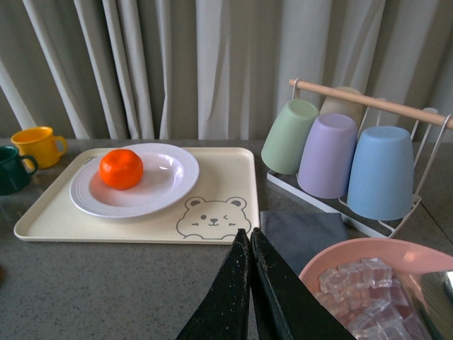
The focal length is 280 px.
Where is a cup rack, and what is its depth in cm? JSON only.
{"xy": [373, 228], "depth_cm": 42.1}
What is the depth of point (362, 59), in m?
0.54
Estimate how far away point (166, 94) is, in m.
0.62
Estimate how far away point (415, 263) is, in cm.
27.5
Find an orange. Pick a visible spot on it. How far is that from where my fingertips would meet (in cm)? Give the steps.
Where the fingertips would meet: at (248, 236), depth ≈ 10.0 cm
Orange: at (122, 166), depth ≈ 47.9 cm
Forward = object depth − fingertip depth = 47.9 − 10.0 = 37.9 cm
Right of the fingertips ≈ -18.6 cm
Down from the fingertips ≈ -3.5 cm
Total distance = √(forward² + right² + down²) = √(37.9² + (-18.6)² + (-3.5)²) = 42.4 cm
